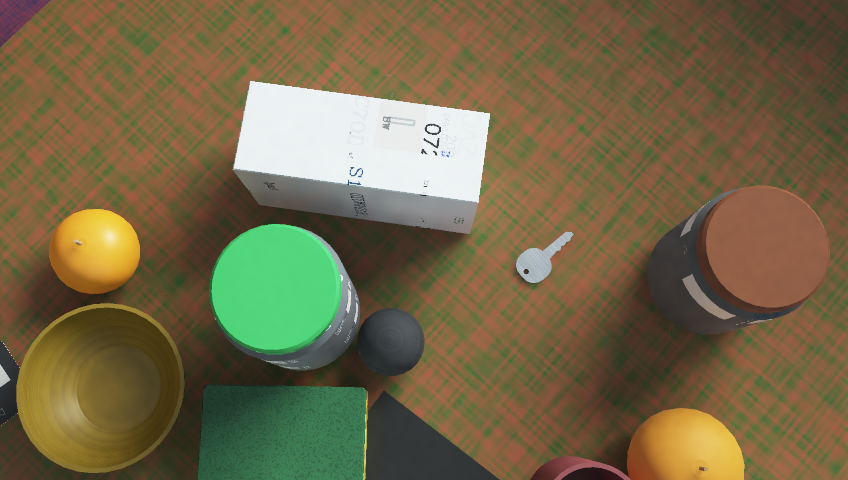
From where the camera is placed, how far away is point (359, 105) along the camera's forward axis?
0.58m

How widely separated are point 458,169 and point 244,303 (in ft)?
0.54

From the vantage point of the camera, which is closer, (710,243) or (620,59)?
(710,243)

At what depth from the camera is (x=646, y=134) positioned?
67.6 cm

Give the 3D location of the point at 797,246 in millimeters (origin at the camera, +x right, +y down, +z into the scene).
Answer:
(229, 4, 531)

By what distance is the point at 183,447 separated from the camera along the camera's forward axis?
62.8 centimetres

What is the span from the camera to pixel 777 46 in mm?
691

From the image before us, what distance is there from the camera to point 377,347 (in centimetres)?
59.7

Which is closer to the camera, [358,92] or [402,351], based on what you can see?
[402,351]

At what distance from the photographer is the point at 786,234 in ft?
1.75

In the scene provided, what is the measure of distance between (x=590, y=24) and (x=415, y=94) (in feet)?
0.50

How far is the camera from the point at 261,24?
69.3 cm

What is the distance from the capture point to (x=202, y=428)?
23.76 inches

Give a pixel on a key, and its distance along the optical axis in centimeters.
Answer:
(539, 260), 65.3 centimeters

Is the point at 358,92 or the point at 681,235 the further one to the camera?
the point at 358,92

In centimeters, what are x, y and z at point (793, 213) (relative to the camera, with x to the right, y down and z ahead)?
(22.8, -1.6, 53.5)

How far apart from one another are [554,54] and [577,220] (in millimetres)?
136

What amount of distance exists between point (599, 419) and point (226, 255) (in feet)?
0.98

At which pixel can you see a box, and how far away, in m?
(362,156), 0.569 m
